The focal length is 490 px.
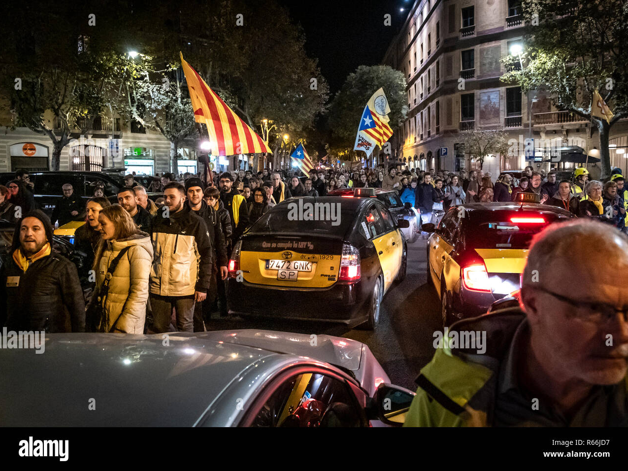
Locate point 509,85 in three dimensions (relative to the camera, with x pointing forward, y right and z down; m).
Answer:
(35.81, 14.31, -11.00)

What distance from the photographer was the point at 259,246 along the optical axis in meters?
5.82

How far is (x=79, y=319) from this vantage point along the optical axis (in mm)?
3665

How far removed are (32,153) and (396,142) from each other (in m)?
45.0

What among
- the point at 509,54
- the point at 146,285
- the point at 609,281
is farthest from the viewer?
the point at 509,54

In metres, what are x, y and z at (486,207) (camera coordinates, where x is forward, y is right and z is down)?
(6.07, 2.15, -0.35)

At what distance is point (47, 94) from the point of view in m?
23.1

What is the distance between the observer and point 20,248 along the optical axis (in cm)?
360

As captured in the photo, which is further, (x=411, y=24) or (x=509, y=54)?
(x=411, y=24)

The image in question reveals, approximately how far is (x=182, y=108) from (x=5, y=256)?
24140 mm

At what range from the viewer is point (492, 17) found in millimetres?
36025

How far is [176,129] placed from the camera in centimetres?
2902

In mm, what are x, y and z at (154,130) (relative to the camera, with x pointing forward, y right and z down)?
(35912, -11700, -7697)

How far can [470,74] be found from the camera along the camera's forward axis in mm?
37494

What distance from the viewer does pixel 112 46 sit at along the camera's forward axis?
71.5 ft

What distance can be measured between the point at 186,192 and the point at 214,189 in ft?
3.92

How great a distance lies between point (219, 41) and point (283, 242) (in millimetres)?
21085

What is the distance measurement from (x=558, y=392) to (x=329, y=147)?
7212 centimetres

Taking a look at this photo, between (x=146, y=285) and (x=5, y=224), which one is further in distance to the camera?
(x=5, y=224)

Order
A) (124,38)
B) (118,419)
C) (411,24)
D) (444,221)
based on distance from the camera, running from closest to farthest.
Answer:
1. (118,419)
2. (444,221)
3. (124,38)
4. (411,24)

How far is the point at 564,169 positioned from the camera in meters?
30.3

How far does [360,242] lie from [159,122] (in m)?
29.5

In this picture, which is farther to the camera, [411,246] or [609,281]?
[411,246]
